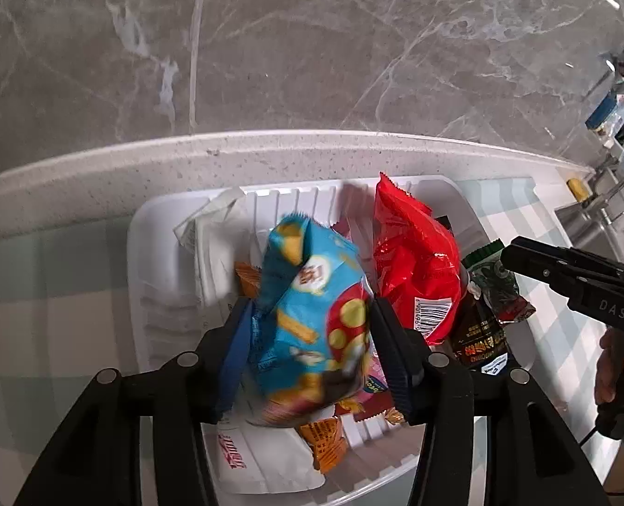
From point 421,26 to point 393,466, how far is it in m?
0.298

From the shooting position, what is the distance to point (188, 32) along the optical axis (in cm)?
10.7

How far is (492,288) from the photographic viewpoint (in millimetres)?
237

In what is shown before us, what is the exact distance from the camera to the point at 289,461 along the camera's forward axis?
12.3cm

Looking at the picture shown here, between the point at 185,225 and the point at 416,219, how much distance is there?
6.65 inches

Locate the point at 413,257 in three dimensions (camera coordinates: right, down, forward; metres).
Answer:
(0.071, 0.003, 0.192)

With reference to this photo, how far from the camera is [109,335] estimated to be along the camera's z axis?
0.525 ft

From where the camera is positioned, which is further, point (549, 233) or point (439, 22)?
point (549, 233)

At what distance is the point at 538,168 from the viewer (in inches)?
17.16

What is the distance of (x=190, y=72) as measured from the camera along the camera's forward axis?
13.0 centimetres

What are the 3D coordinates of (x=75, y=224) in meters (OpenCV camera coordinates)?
(-0.205, -0.022, 0.186)

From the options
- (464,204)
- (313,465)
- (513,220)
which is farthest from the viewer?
(513,220)

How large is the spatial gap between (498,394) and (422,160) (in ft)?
0.848

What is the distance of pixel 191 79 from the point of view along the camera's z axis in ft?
0.441

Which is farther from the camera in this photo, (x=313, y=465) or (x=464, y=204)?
(x=464, y=204)

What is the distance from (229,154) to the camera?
0.649 feet

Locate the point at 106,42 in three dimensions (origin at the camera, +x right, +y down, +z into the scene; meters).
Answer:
(-0.106, -0.107, 0.087)

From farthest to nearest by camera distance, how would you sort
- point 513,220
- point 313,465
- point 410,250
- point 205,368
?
1. point 513,220
2. point 410,250
3. point 313,465
4. point 205,368

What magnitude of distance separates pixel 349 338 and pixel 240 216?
0.384 feet

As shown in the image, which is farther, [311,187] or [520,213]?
[520,213]

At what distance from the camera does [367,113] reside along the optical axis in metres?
0.216

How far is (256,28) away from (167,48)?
5.0 cm
